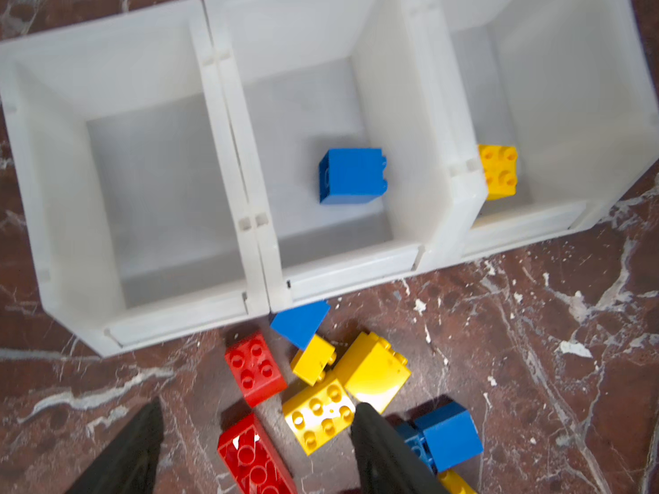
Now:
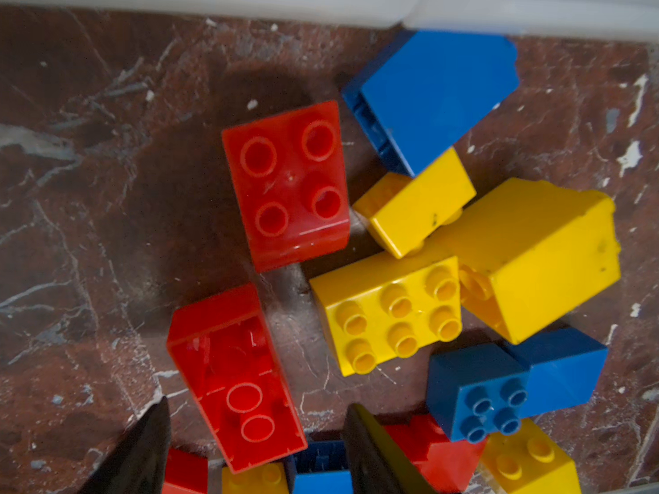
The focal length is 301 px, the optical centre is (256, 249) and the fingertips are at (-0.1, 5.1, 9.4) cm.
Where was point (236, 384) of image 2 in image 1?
[252, 467]
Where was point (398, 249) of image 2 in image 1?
[311, 381]
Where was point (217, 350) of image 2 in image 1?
[240, 449]
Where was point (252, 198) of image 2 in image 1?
[238, 376]
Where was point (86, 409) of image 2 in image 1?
out of view
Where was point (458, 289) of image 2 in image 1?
[344, 394]
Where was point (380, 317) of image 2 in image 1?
[311, 416]
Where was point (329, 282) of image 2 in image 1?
[288, 405]
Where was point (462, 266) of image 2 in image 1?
[340, 382]
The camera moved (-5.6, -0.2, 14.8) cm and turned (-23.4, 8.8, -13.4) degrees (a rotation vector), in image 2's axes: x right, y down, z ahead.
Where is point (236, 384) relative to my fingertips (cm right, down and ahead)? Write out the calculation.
In image 1: (252, 467)
Lens distortion: small, but non-square pixels can throw off triangulation
Depth by eye ~ 10.4 cm
Right of the camera ~ -0.7 cm
Down from the camera ~ 4.4 cm
Offset = (right, down, depth) - fingertips = (-0.7, 4.4, 10.4) - (-0.1, 5.1, 9.4) = (-0.6, -0.7, 1.0) cm
If I closed now, would that point be between the fingertips? maybe
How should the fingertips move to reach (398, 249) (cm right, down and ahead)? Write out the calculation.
In image 1: (311, 381)
Lens distortion: small
With the camera's turn undone = (311, 381) rotated by (23.4, -8.8, 13.4) degrees = (246, 254)
Disparity in x = 246 - 398 = -152 px
Pixels from centre = 246 - 256 = -10 px
Depth = (focal length * move right - pixels from centre * move ahead) / disparity = (301 * (-5.6) - (-10) * 14.8) / (-152) = (-1685.6 - (-148)) / (-152) = -1537.6 / (-152) = 10.1 cm
Right of the camera = (x - centre x) * depth / focal length = (398 - 256) * 10.1 / 301 = 4.8 cm
Down from the camera = (y - centre y) * depth / focal length = (249 - 249) * 10.1 / 301 = 0.0 cm
Offset = (right, down, depth) - fingertips = (4.8, 0.0, 10.1) - (-0.1, 5.1, 9.4) = (4.9, -5.1, 0.7) cm
If I closed now, would that point be between the fingertips? no
